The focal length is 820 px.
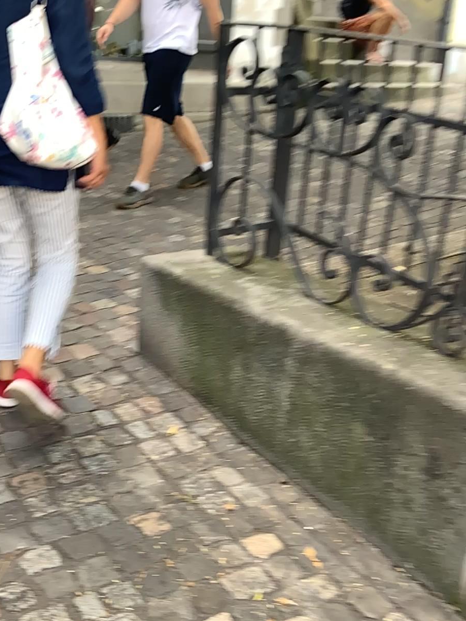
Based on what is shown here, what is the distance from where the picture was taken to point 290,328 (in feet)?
7.91

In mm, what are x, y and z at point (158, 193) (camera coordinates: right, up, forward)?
(-449, 704, 5036)

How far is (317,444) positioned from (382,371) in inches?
15.1

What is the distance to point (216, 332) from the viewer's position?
275cm

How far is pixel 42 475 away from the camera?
239 centimetres

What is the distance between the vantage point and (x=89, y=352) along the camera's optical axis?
3.13m

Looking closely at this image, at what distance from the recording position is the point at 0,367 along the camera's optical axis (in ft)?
8.43

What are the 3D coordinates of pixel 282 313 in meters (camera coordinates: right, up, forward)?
(0.15, -0.01, 2.52)

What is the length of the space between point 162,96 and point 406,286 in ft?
8.89

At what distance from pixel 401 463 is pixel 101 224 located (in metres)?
2.81

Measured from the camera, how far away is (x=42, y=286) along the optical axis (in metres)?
2.63

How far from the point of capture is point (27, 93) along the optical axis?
222 centimetres

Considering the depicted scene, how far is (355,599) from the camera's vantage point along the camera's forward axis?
6.72ft

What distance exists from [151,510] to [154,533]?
0.10 metres

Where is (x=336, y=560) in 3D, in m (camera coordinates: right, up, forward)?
(0.28, -0.68, 2.19)

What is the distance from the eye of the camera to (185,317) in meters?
2.90
